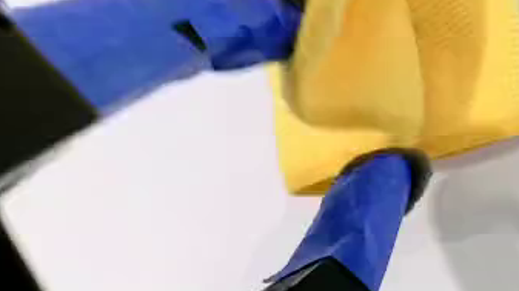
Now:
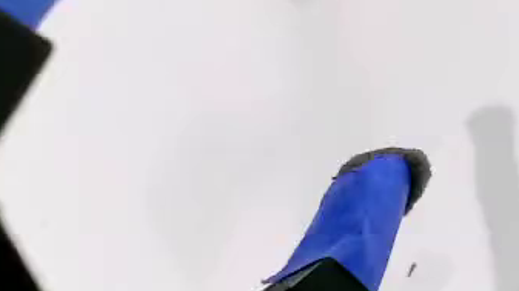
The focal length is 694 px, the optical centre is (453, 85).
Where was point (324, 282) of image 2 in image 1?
on the gripper
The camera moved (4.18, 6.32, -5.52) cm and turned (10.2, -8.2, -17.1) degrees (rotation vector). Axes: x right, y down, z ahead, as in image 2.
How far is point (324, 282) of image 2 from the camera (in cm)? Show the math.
Match in image 1: it moves with the camera, so can't triangulate
Estimated depth ≈ 9.8 cm
